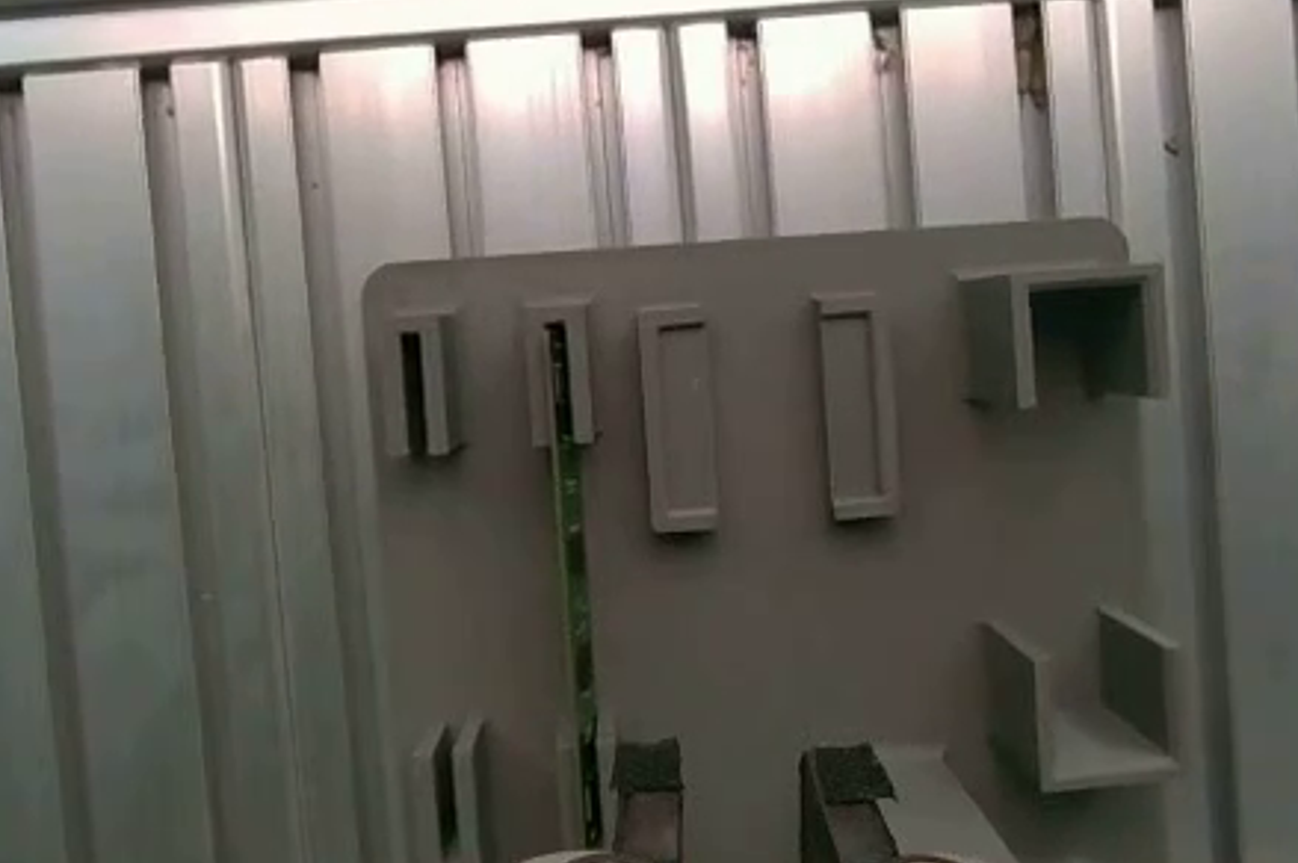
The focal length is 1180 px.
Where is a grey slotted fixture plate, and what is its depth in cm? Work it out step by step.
Location: (814, 515)
Edge pixels: (390, 658), (1127, 612)
Apparent span = √((1127 - 390)² + (658 - 612)²) = 738 px
True span ≈ 20.0 cm
Depth = focal length · true span / apparent span = 1180 · 20.0 / 738 = 32.0 cm
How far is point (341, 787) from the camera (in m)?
0.319
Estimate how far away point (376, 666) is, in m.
0.319
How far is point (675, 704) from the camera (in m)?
0.315
